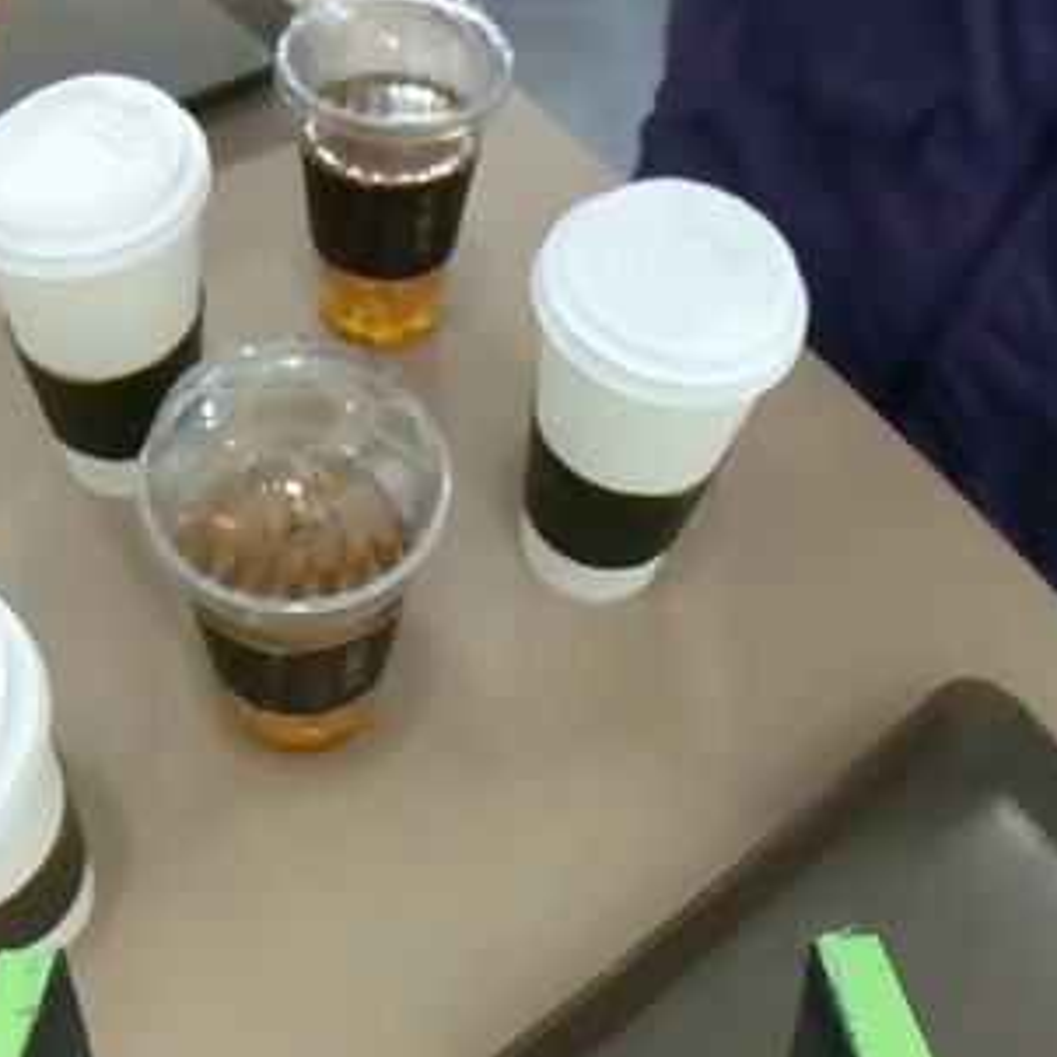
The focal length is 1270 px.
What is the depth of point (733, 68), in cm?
58.8
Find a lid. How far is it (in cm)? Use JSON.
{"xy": [673, 295], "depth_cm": 38.6}
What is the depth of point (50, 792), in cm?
34.6
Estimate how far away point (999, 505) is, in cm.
64.9
